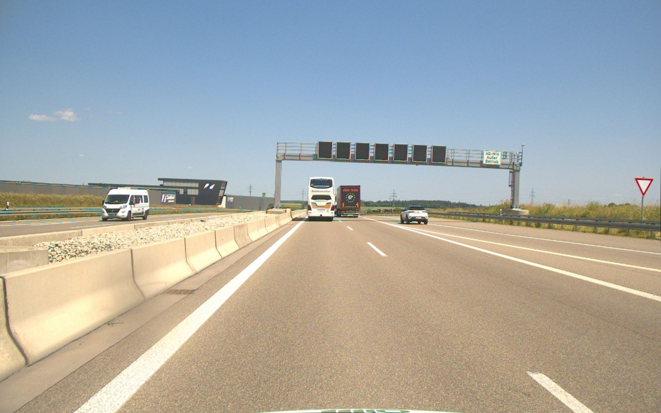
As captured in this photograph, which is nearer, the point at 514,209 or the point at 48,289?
the point at 48,289

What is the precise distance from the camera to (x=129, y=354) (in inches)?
220

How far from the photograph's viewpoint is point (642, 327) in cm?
704

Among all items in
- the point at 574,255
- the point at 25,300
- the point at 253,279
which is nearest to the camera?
the point at 25,300

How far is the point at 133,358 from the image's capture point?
18.0 feet

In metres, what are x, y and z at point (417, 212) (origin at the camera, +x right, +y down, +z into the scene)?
(6.74, 0.71, 46.04)

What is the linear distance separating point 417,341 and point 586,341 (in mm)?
1912

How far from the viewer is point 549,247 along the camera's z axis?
20.4 metres

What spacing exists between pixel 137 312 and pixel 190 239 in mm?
4852

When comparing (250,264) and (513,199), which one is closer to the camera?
(250,264)

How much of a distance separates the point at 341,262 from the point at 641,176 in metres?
25.0

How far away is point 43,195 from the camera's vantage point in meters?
51.3

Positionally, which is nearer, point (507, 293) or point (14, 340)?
point (14, 340)

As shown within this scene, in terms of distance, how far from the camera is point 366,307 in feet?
26.9

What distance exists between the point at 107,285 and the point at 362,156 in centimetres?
4718

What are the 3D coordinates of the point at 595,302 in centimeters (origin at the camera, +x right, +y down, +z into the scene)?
(412, 150, 882)

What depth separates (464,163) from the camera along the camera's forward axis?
54748mm

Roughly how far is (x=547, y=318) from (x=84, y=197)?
60062 mm

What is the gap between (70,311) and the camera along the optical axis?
638 centimetres

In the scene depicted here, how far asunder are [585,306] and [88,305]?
7037 millimetres

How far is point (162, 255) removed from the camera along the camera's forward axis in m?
10.3

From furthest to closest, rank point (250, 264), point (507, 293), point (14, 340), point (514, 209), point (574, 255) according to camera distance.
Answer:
point (514, 209)
point (574, 255)
point (250, 264)
point (507, 293)
point (14, 340)

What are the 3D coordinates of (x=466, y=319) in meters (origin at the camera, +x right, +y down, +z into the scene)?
(1.75, 1.49, 7.45)
